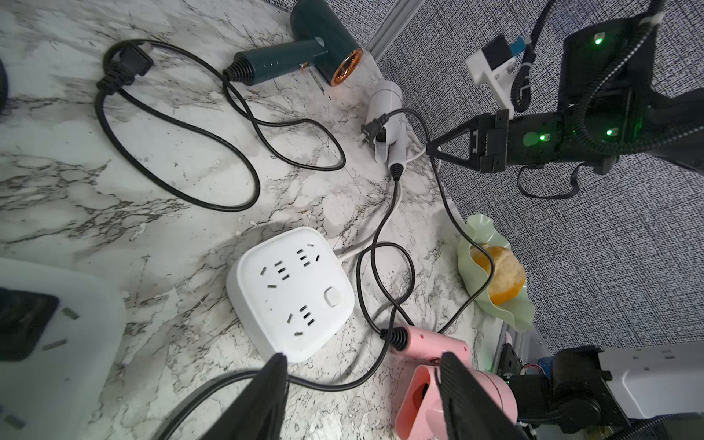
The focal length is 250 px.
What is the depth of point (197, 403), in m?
0.157
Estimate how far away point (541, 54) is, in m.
0.499
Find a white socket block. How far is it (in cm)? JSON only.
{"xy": [289, 288], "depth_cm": 20.4}
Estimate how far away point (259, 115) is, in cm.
29.7
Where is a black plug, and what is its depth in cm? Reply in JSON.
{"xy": [133, 63], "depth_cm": 20.4}
